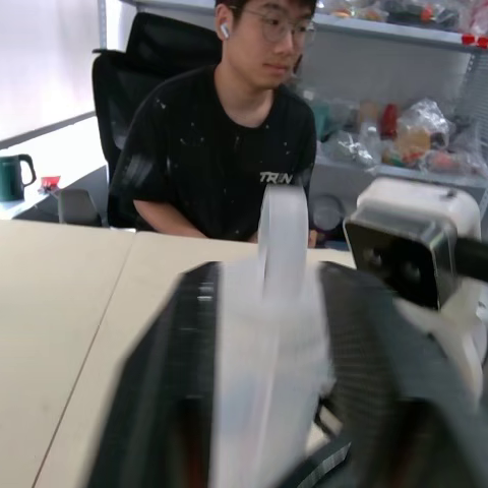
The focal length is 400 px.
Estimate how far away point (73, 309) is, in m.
0.45
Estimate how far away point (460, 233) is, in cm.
14.7
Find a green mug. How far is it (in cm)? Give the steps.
Location: (7, 185)
Edge pixels: (9, 156), (15, 199)
Span in pixels = √((15 - 9)² + (199 - 156)²) = 43 px
True span ≈ 15.4 cm
Depth = focal length × true span / span in pixels = 400 × 15.4 / 43 = 143.3 cm
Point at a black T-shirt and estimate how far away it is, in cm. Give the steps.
Location: (192, 160)
Edge pixels: (128, 138), (310, 173)
Span in pixels = √((310 - 128)² + (173 - 138)²) = 185 px
True span ≈ 42.5 cm
Depth = focal length × true span / span in pixels = 400 × 42.5 / 185 = 91.9 cm
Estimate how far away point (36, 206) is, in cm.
111.3
